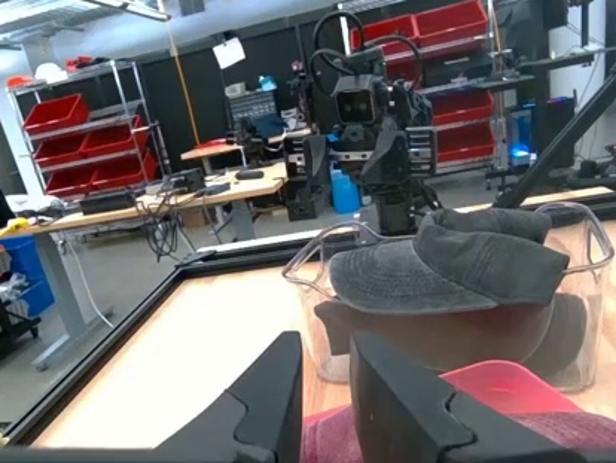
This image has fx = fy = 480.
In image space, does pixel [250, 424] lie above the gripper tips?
No.
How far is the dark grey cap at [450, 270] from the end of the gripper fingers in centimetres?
28.5 cm.
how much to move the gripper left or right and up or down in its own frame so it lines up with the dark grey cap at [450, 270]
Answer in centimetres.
Right 11.6 cm, then down 6.9 cm.
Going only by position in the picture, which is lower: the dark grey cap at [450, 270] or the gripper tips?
The gripper tips.
